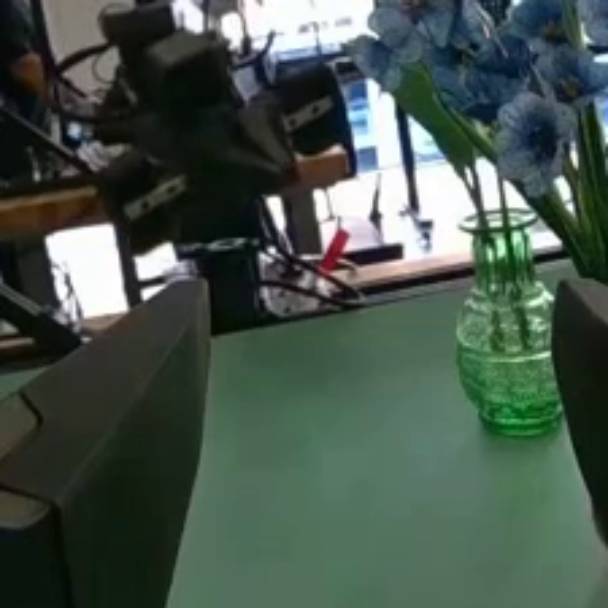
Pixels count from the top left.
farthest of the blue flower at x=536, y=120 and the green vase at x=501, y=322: green vase
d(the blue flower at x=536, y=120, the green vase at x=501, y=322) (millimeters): 274
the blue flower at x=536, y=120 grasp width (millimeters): 22
